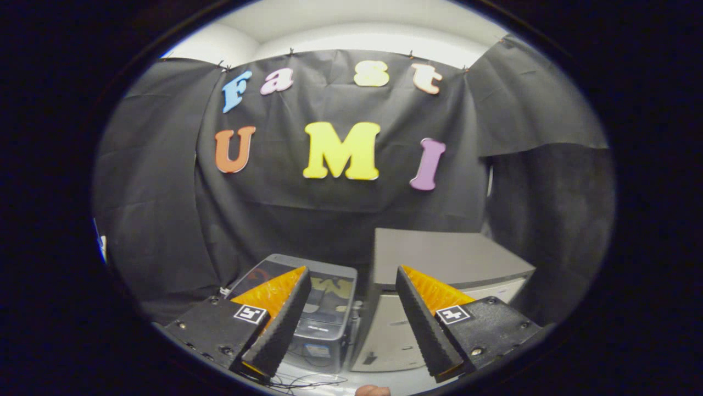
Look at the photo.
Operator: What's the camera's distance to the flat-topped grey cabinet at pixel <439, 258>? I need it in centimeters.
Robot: 34.9
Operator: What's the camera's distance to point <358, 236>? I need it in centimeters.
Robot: 90.4
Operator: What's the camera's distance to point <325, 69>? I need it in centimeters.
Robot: 76.4
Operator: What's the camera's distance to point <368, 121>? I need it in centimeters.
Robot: 79.8
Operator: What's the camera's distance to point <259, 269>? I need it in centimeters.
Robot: 55.4
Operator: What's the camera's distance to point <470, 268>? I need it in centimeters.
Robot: 29.1
